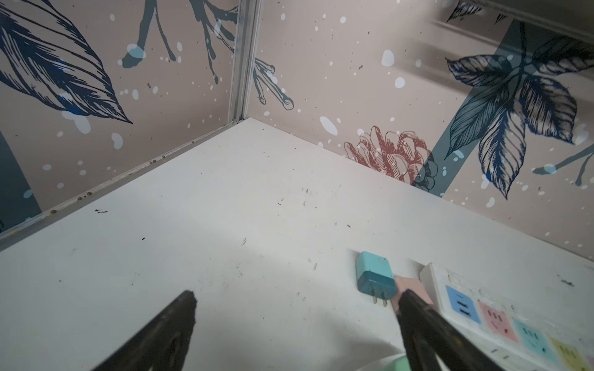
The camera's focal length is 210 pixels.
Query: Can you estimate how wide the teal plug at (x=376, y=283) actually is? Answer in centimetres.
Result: 4.7 centimetres.
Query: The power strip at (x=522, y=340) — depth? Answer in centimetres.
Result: 24.1 centimetres.
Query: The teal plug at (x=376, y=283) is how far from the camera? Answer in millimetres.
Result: 255 millimetres.
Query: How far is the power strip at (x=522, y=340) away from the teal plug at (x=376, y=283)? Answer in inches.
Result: 6.9 inches.
